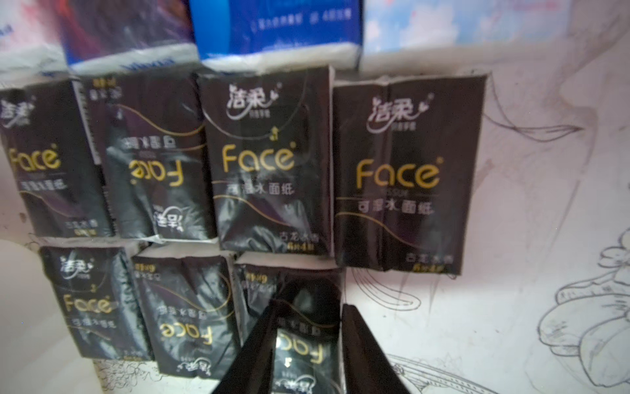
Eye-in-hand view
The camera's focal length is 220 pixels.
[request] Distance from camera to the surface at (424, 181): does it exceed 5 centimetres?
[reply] Yep.
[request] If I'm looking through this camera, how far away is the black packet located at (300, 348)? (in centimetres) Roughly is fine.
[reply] 9 centimetres.
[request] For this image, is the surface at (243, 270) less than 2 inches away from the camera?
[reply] Nope.
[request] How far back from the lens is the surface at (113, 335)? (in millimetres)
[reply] 111 millimetres.
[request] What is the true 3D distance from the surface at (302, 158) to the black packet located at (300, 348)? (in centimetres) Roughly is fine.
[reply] 7 centimetres.
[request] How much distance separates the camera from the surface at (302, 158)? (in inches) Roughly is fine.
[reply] 3 inches.
